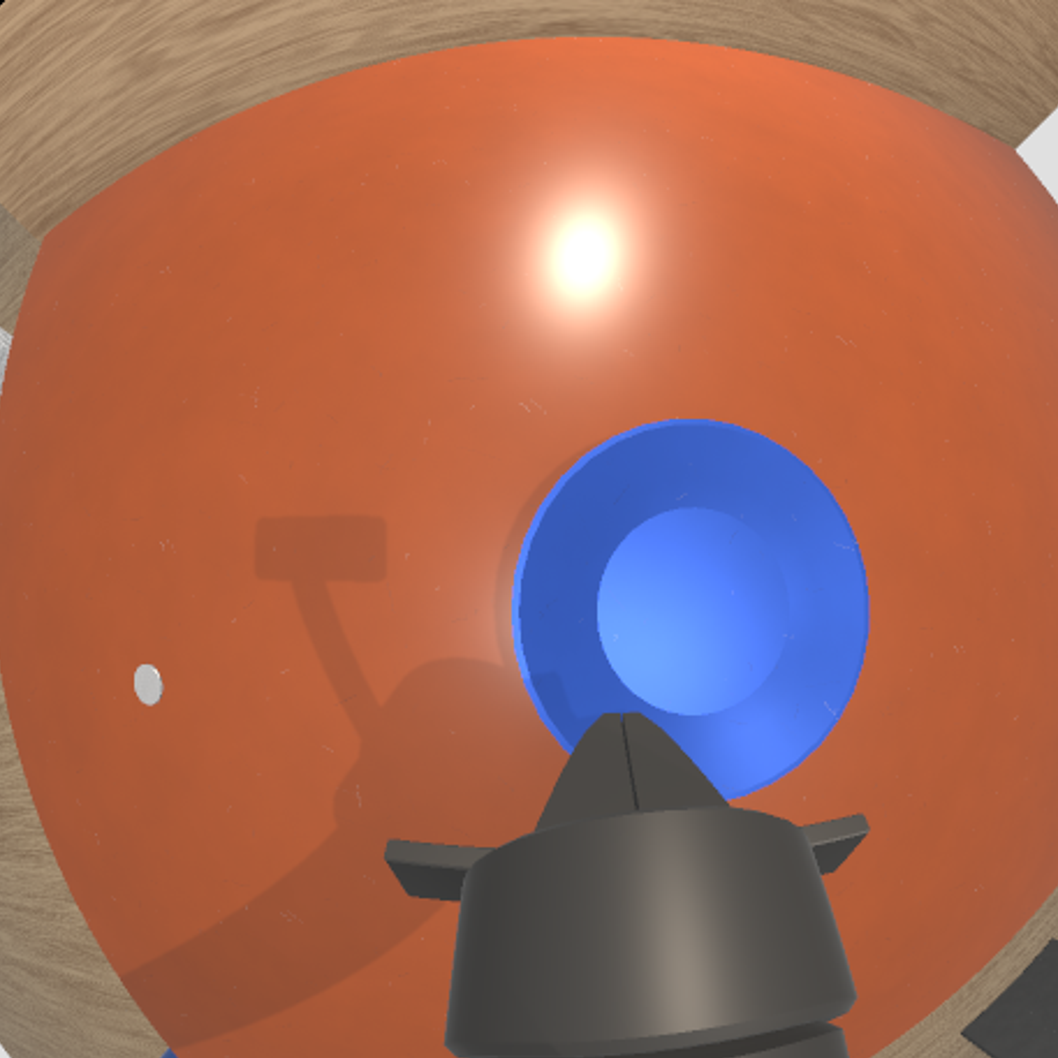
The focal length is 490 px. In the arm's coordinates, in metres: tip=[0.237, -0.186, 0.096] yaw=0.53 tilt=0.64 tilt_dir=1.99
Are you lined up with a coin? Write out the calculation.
Coin: at (149, 684)
Where the gripper would land if lowered vertically: (589, 693)
Gap right in the image ≈ -0.233 m
Gap up in the image ≈ -0.012 m
Image right, in the arm's axes = (cos(yaw), sin(yaw)) = (cos(0.53), sin(0.53)) = (0.863, 0.506)
Image up, in the arm's axes = (-sin(yaw), cos(yaw)) = (-0.506, 0.863)
Move = gap right × image right + gap up × image up = -0.233 × (0.863, 0.506) + (-0.012) × (-0.506, 0.863) = (-0.195, -0.128) m
Goal = tip + move = (0.237, -0.186) + (-0.195, -0.128) = (0.042, -0.314) m
Distance to move = √((-0.195)² + (-0.128)²) = 0.233 m
Lined up (within 0.02 m)? 0.233 ≥ 0.02, so no
